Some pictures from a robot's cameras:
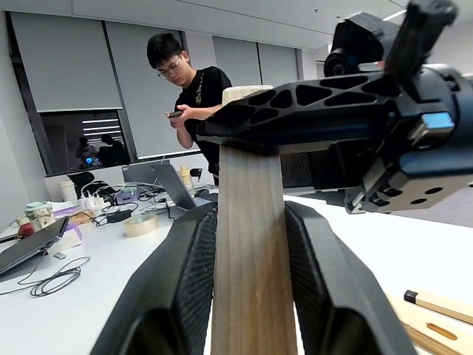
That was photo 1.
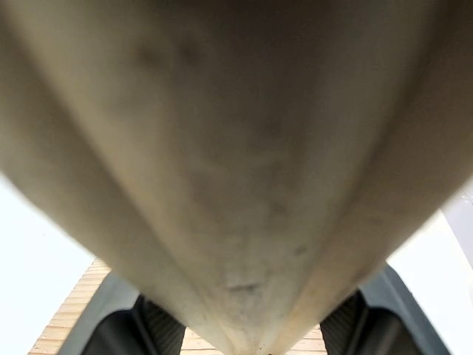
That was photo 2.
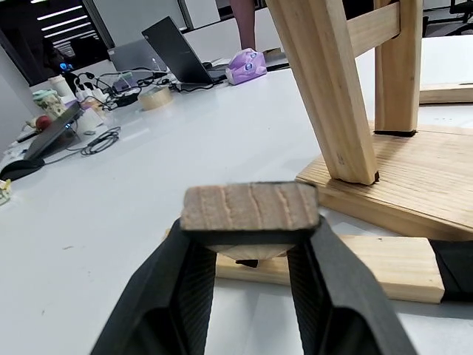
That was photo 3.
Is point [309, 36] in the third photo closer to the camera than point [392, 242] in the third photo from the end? yes
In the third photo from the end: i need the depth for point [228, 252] 8.4 cm
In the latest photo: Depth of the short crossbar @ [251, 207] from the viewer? 5.7 cm
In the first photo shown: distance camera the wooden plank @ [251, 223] 8.9 cm
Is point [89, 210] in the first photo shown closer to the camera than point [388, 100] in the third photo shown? no
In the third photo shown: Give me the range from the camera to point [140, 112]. 79.0 cm
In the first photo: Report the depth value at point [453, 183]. 8.5 cm
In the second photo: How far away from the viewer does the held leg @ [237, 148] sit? 4.5 cm
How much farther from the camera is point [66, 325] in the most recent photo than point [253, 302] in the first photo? 10.2 cm
